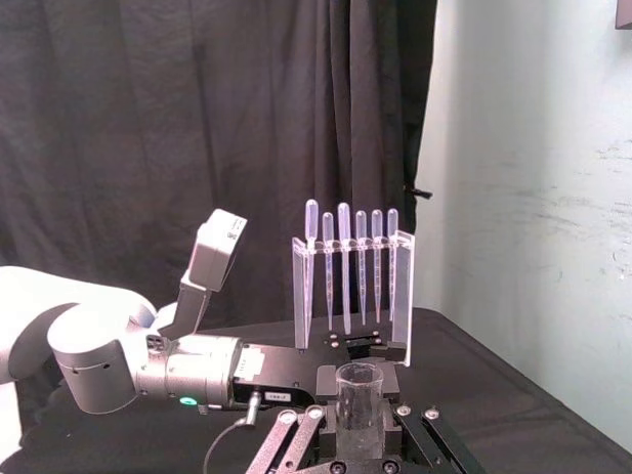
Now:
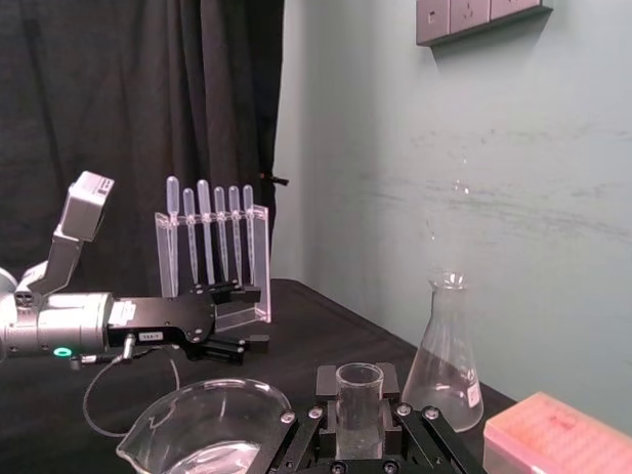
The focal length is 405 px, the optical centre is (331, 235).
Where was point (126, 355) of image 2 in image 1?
[249, 420]
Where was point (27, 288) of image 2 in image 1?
[157, 332]
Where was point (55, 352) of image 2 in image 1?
[181, 401]
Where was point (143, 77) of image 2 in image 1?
[291, 89]
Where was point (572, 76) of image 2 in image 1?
out of view
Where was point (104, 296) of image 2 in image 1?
[234, 341]
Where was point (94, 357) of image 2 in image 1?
[220, 406]
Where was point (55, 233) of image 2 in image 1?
[183, 281]
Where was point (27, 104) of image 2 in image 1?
[192, 121]
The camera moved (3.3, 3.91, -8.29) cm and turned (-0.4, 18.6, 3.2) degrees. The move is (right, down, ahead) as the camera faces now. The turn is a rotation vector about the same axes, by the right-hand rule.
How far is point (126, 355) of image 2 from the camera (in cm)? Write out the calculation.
Same point in image 1: (249, 420)
Lens distortion: small
Corrected for the turn = (249, 420) rotated by (0.4, -18.6, -3.2) degrees = (110, 449)
Parallax in y = 449 - 355 = 94 px
Pixels from centre = 449 - 235 = 214 px
Depth = (focal length * move down - pixels from centre * move ahead) / parallax = (405 * 3.91 - 214 * (-8.29)) / 94 = (1583.55 - (-1774.06)) / 94 = 3357.61 / 94 = 35.7 cm
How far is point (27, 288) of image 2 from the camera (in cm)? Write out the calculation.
Same point in image 1: (157, 332)
Lens distortion: small
Corrected for the turn = (157, 332) rotated by (0.4, -18.6, -3.2) degrees = (-23, 367)
Parallax in y = 367 - 288 = 79 px
Pixels from centre = 367 - 235 = 132 px
Depth = (focal length * move down - pixels from centre * move ahead) / parallax = (405 * 3.91 - 132 * (-8.29)) / 79 = (1583.55 - (-1094.28)) / 79 = 2677.83 / 79 = 33.9 cm
